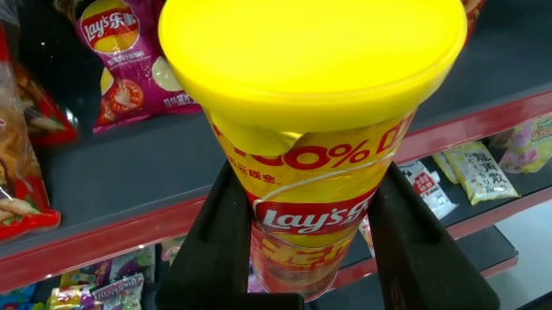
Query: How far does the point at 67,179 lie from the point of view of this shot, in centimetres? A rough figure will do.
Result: 38
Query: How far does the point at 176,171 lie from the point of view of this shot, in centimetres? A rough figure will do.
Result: 37
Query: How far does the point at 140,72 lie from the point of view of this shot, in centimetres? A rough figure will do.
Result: 41
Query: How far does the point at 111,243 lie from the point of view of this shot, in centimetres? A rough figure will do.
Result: 33
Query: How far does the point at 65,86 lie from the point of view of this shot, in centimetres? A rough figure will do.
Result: 50
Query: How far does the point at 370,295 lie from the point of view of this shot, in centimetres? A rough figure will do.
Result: 101
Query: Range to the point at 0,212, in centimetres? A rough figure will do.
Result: 32
